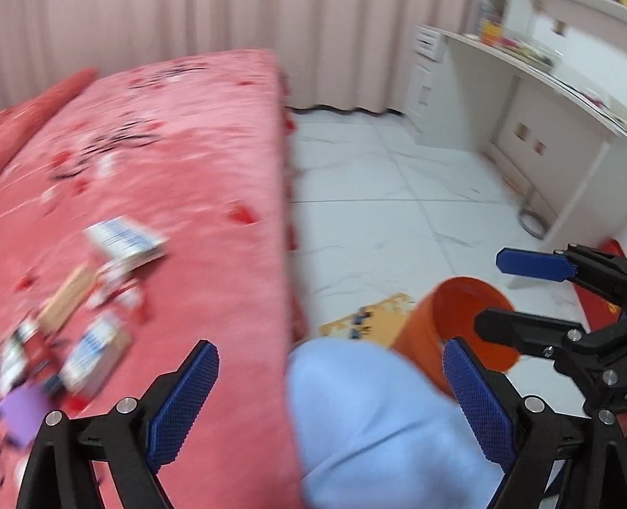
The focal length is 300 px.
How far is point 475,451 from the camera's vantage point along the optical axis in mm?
165

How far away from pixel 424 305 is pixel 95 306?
490 millimetres

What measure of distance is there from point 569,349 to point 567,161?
162.9 centimetres

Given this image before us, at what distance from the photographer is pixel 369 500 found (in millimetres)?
163

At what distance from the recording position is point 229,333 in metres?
0.273

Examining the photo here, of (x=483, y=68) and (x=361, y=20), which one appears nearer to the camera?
(x=483, y=68)

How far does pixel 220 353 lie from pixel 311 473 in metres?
0.139

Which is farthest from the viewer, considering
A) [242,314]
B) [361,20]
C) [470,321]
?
[361,20]

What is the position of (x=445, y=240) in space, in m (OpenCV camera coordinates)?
(0.527, -0.059, 1.103)

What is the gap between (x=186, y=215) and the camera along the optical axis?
365 millimetres

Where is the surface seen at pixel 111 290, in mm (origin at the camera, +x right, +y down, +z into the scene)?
(-208, 35, 252)

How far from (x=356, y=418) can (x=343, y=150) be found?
1464 mm

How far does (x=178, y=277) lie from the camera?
29.8 cm

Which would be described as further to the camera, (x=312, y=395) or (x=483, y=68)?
(x=483, y=68)

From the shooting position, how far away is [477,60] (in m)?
1.170

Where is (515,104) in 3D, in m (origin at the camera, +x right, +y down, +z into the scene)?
(1.213, -0.942, 1.332)

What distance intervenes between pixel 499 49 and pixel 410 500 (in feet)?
6.024

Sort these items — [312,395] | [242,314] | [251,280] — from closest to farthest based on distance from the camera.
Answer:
[312,395]
[242,314]
[251,280]

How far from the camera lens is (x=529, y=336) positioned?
0.319ft

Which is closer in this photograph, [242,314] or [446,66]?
[242,314]

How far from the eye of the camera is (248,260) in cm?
33.9

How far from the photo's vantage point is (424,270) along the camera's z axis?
0.997m

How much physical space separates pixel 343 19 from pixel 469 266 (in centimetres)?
151.4
